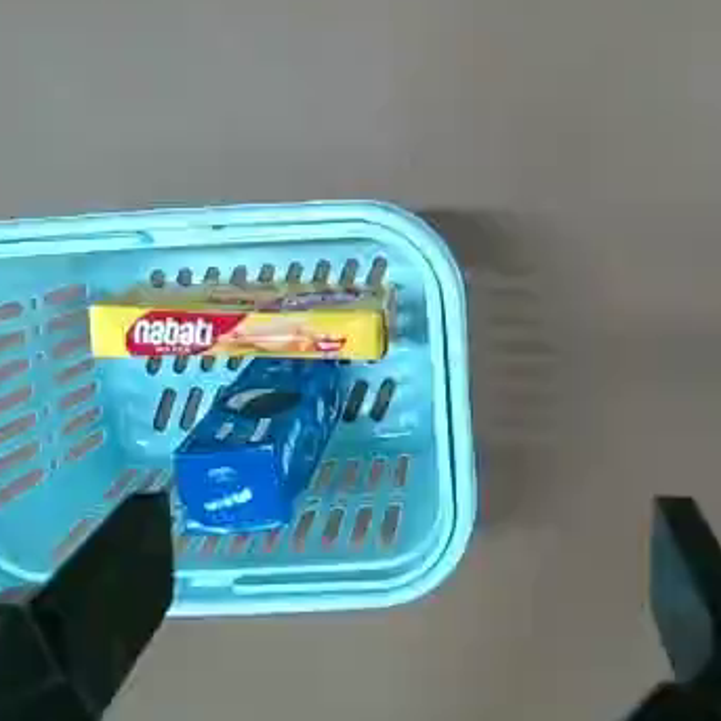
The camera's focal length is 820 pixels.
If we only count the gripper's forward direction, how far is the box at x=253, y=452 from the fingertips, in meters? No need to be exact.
Close to 0.29 meters.
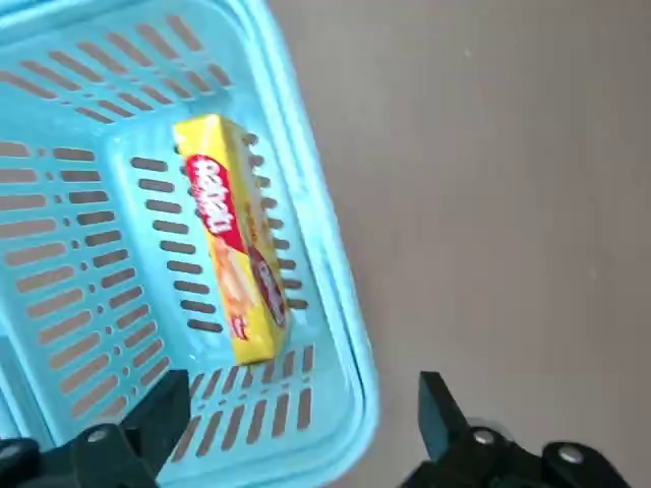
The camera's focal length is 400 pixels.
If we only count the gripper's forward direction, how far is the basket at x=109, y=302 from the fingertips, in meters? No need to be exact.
Close to 0.18 meters.
